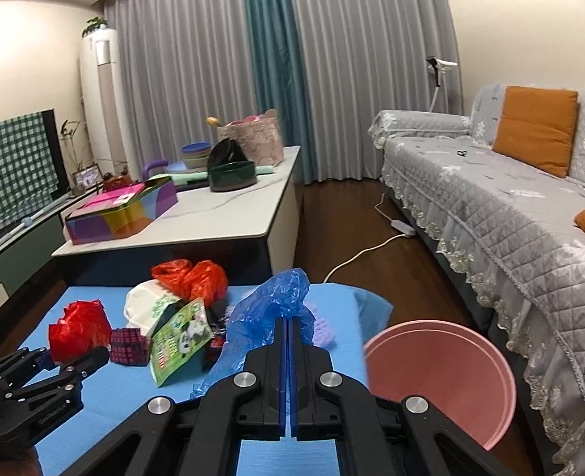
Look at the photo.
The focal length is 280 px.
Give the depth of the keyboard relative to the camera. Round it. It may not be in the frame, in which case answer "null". null
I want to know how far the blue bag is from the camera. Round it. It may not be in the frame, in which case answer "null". Close to 13 cm.
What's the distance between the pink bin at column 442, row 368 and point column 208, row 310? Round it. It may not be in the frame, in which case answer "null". That's roughly 41 cm.
